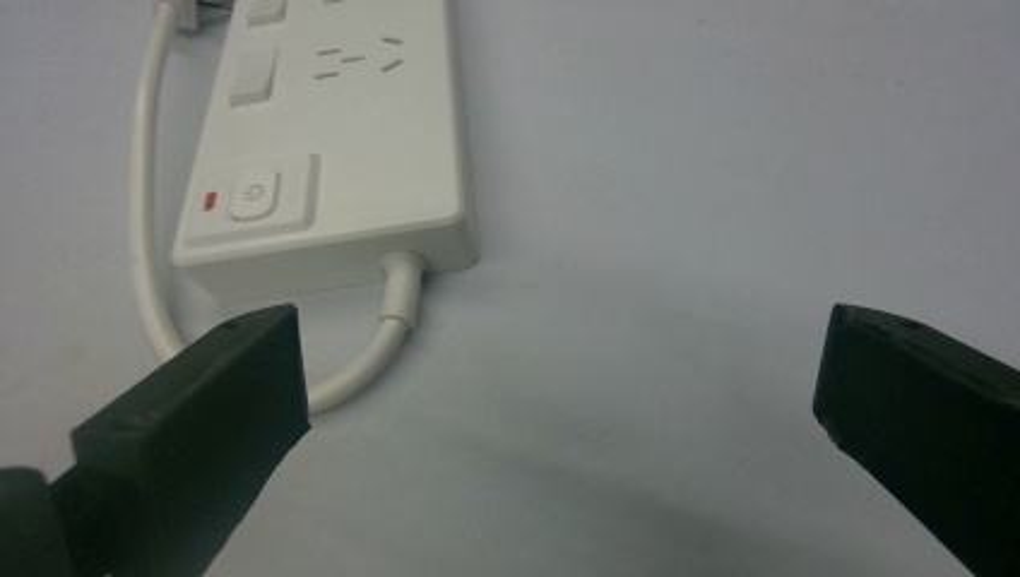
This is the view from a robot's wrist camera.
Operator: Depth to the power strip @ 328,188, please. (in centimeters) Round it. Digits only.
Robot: 16
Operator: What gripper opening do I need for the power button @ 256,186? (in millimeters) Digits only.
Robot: 13
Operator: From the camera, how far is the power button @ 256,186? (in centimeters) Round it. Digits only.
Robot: 16
